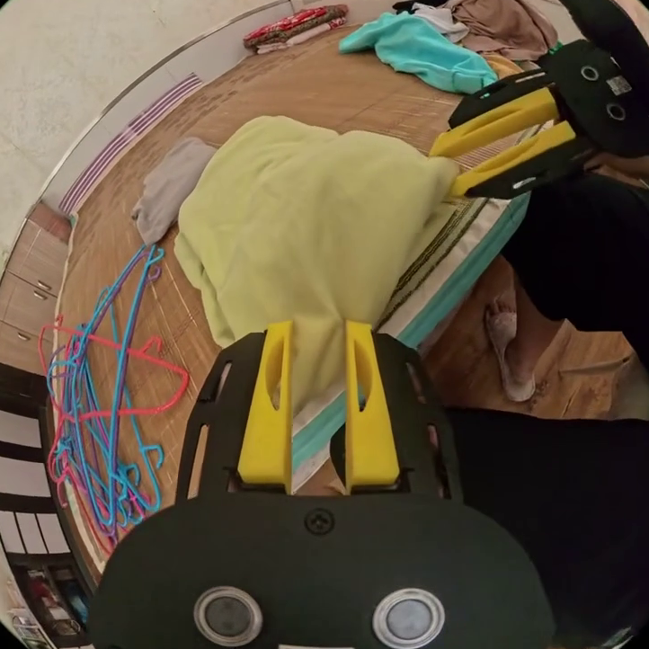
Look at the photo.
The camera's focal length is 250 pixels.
(1) Along the viewing direction, how far away is the surface at <200, 143> (millimetres)? Digits only.
Solution: 492
(2) how far away is the surface at <339, 402> from the camera in this shot
Report lengths in millimetres. Digits only.
Solution: 217
(3) Does the surface at <138, 166> lie farther from the camera than the surface at <152, 482>?
Solution: yes
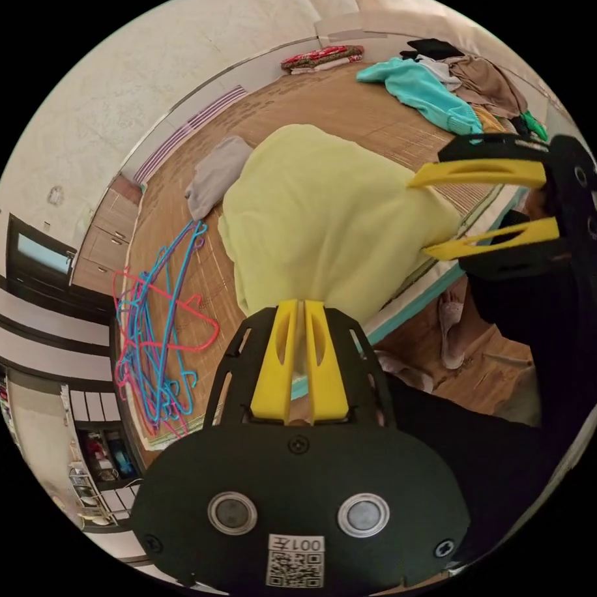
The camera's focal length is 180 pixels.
(4) Along the viewing direction, how far away is the surface at <170, 165> (millimetres)? Digits only.
Solution: 937
(5) how far away is the surface at <142, 292> from the camera in this shot
Report lengths in millimetres. Digits only.
Solution: 345
(6) Does the surface at <429, 159> lie farther from the camera than the surface at <439, 371>?
Solution: no
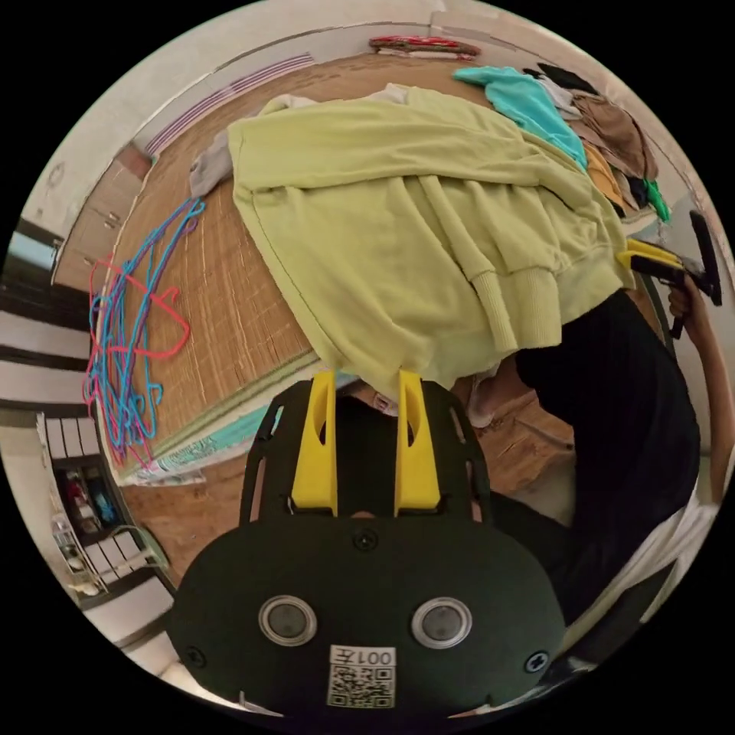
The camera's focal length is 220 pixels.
(7) Along the viewing direction, how far away is the surface at <272, 248> (millimetres)? Digits only.
Solution: 197
(8) how far away is the surface at <334, 302> from the camera in this shot
Report lengths in millimetres. Digits only.
Solution: 182
(9) Does the surface at <186, 328> lie farther from the camera than the surface at <340, 250>?
Solution: yes
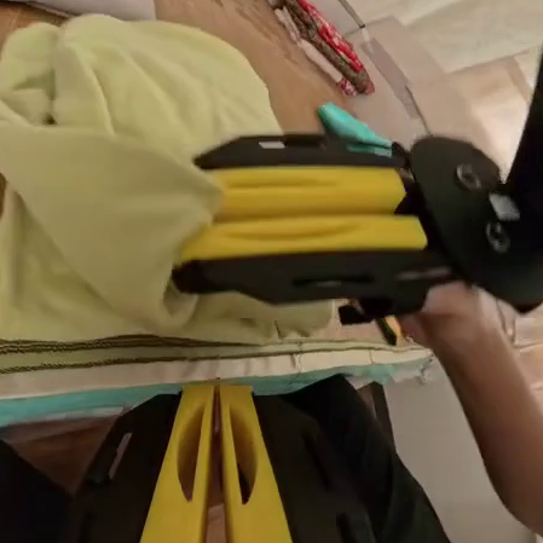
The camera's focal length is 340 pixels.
(10) Along the viewing direction, how far away is the surface at <444, 410> (millimetres)? Digits only.
Solution: 1652
(11) how far away is the surface at <414, 411> from the camera in this shot
Report lengths in millimetres. Digits only.
Solution: 1739
(12) Does the surface at <286, 518> lie farther from the camera than the surface at <400, 406>?
Solution: no
